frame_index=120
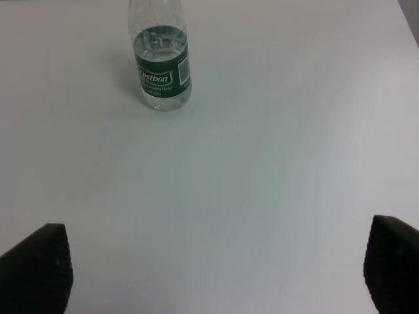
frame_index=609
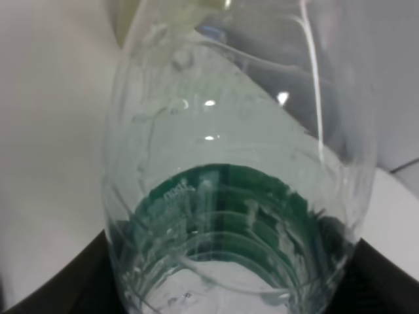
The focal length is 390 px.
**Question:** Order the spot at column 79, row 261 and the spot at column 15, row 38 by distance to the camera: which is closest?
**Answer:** spot at column 79, row 261

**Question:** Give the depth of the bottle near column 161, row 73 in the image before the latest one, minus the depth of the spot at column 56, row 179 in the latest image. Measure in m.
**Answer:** 0.146

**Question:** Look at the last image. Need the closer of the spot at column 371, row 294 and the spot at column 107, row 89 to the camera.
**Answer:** spot at column 371, row 294

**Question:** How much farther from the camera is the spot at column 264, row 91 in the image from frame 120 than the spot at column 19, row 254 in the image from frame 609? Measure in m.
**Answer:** 0.237

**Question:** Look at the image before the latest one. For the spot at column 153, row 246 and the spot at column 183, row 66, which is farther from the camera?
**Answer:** spot at column 183, row 66

